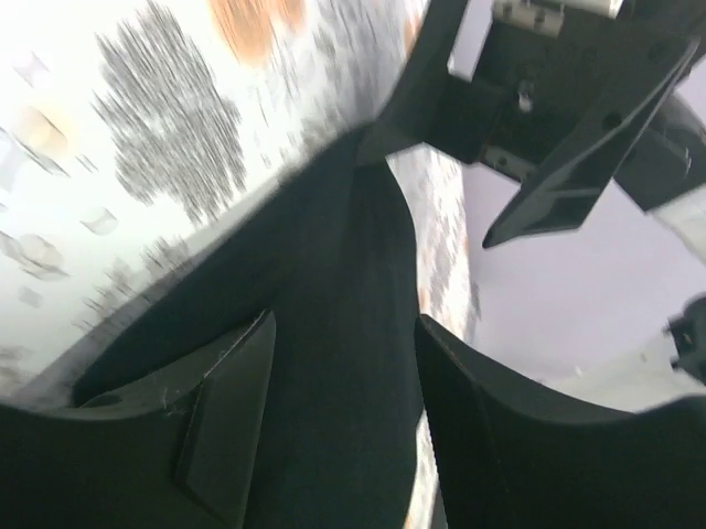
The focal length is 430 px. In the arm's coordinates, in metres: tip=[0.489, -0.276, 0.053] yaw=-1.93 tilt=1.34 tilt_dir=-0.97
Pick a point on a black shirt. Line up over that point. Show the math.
Black shirt: pixel (331, 321)
Going straight down, the gripper lands at: (262, 317)
Error right in the image ≈ 0.053 m
Error up in the image ≈ -0.004 m
Image right, in the arm's axes = (cos(yaw), sin(yaw)) = (cos(-1.93), sin(-1.93)) = (-0.352, -0.936)
Image up, in the arm's axes = (-sin(yaw), cos(yaw)) = (0.936, -0.352)
Move = error right × image right + error up × image up = 0.053 × (-0.352, -0.936) + (-0.004) × (0.936, -0.352) = (-0.022, -0.048) m
Target = tip + move = (0.489, -0.276) + (-0.022, -0.048) = (0.467, -0.324) m
Length of the move = √((-0.022)² + (-0.048)²) = 0.053 m
Lined up already (within 0.02 m)? 0.053 ≥ 0.02, so no
